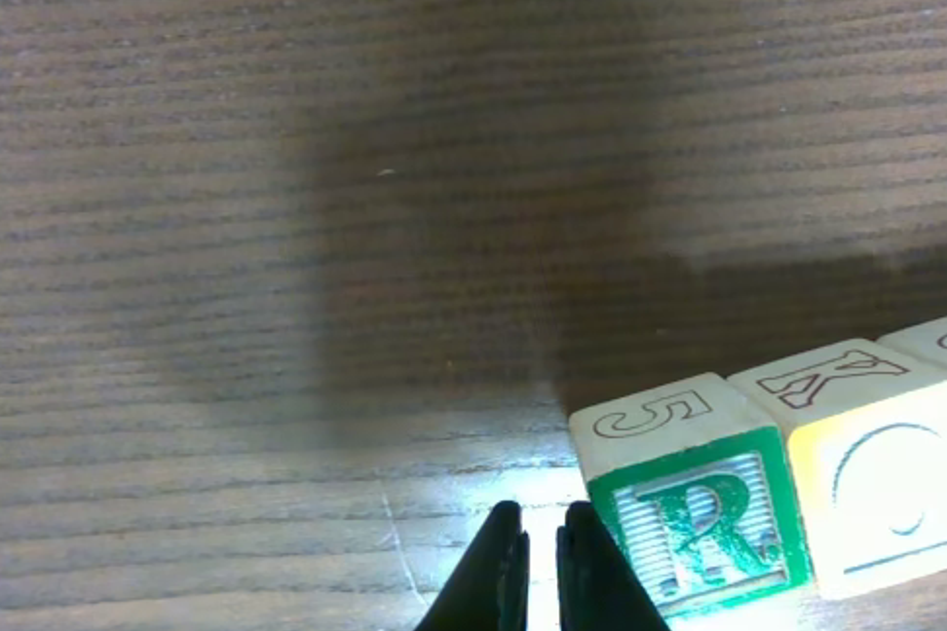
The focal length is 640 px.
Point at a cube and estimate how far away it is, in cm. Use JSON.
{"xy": [677, 446], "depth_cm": 9.4}
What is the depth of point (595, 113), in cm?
11.3
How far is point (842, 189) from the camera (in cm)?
11.7
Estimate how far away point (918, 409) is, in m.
0.092
